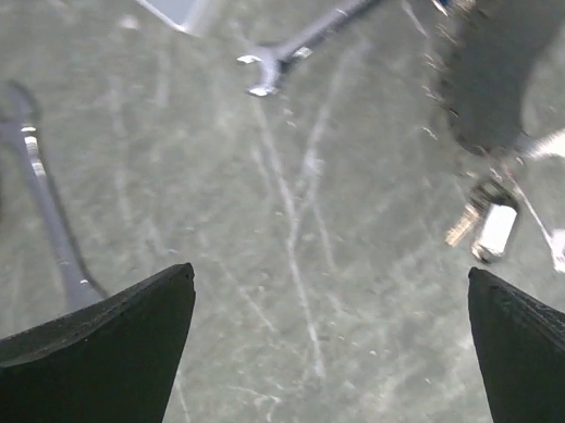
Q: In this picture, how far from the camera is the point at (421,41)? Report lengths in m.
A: Approx. 0.303 m
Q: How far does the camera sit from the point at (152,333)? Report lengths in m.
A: Approx. 0.123 m
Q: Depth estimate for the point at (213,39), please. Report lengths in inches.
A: Approx. 14.2 in
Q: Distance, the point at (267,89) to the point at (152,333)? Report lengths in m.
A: Approx. 0.256 m
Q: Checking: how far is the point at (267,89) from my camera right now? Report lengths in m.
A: Approx. 0.348 m
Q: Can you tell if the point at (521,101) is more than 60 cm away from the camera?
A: Nope
